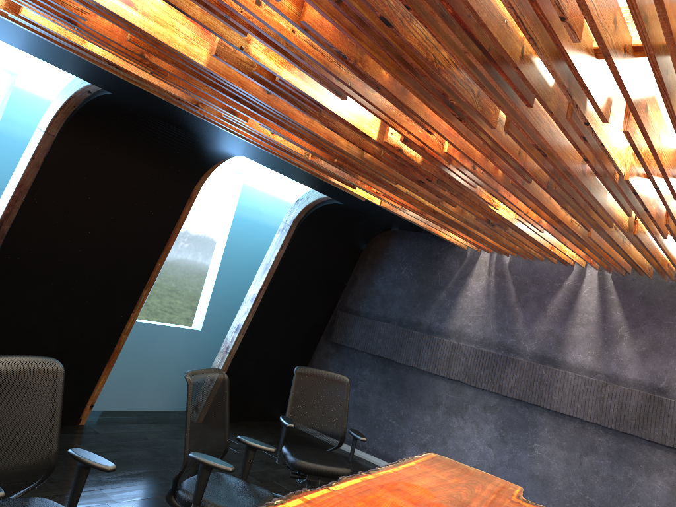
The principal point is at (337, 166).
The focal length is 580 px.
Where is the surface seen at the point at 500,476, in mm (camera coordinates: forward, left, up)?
(6577, -1849, -3525)

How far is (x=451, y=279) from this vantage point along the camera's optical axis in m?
7.69

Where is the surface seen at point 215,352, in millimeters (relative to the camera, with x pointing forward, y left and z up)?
(8096, 1712, -2594)

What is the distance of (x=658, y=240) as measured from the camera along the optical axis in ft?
14.6

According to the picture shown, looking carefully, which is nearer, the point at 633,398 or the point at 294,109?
the point at 294,109

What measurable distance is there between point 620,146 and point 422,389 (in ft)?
17.3

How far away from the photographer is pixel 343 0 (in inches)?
82.1

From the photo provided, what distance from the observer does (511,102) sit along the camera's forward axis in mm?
2607

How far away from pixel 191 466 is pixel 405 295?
188 inches

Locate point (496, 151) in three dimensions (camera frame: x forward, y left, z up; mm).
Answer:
(3338, -911, 87)

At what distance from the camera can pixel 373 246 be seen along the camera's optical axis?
857cm

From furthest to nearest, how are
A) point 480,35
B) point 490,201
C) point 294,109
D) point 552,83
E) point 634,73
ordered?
point 490,201, point 294,109, point 552,83, point 634,73, point 480,35

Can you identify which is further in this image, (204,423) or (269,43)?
(204,423)

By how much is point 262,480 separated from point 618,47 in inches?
214

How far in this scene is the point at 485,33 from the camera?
7.10 ft

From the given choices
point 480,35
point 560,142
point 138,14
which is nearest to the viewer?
point 480,35

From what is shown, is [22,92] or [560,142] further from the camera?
[22,92]

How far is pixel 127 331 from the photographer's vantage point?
6149mm

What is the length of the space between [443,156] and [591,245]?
7.98 ft

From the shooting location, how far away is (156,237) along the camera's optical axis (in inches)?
237

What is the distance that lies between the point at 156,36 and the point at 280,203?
619cm

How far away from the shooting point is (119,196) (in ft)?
18.3

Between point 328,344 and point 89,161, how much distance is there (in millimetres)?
4675
